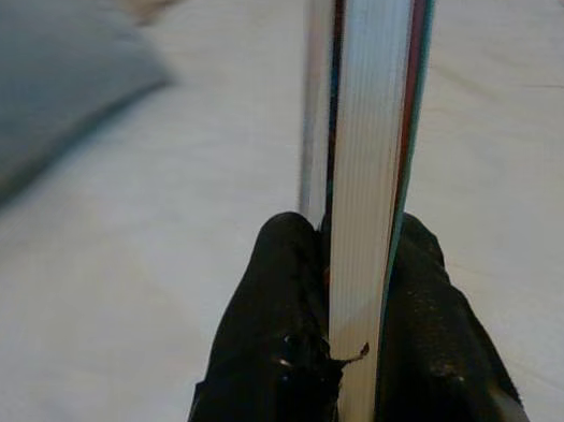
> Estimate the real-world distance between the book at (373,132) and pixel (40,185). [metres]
Somewhere around 0.356 m.
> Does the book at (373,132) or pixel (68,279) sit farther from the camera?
That's pixel (68,279).
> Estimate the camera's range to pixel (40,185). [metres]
Roughly 0.352 m from the viewpoint.
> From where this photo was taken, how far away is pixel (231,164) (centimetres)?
37.7 cm or so.
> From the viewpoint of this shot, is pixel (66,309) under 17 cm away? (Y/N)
N
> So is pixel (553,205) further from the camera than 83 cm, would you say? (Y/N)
N
